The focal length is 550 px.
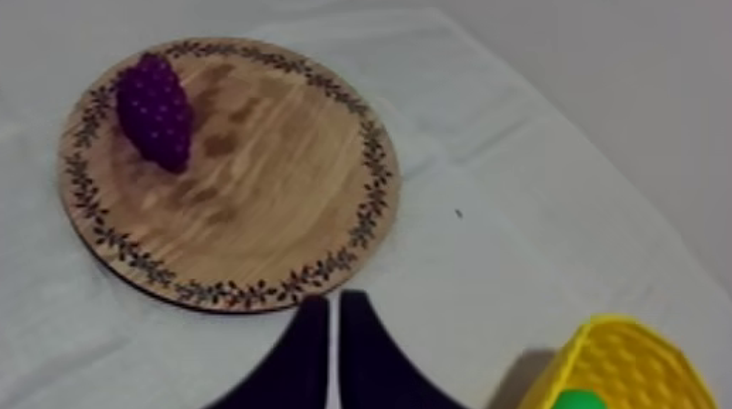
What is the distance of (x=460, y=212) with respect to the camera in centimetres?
51.9

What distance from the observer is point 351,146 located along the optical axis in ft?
1.70

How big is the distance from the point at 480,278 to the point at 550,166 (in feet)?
0.62

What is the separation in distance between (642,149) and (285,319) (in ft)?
1.56

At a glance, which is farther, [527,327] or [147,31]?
[147,31]

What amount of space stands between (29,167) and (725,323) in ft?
2.48

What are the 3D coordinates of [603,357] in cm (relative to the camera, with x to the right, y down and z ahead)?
(19.4, 12.6, 40.7)

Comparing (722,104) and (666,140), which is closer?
(722,104)

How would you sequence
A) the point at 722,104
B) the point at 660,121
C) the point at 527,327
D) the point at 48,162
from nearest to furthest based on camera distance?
the point at 48,162 → the point at 527,327 → the point at 722,104 → the point at 660,121

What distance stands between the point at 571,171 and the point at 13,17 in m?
0.66

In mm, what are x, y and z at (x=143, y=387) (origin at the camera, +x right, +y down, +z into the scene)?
(-153, 128, 344)

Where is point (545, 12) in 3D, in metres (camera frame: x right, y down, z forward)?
(0.228, -0.242, 0.639)

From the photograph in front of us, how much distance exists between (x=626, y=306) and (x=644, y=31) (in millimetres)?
316

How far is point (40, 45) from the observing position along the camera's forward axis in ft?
1.57

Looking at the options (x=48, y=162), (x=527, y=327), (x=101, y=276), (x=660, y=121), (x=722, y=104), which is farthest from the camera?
(x=660, y=121)

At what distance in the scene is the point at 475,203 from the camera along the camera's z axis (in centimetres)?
53.1

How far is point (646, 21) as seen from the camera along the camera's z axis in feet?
1.84

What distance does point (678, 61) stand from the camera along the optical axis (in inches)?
21.58

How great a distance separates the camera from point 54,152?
16.57 inches

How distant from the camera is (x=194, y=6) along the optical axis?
57.7cm

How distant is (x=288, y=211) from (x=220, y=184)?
0.06 m

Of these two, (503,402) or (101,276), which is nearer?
(101,276)

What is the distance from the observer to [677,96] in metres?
0.56
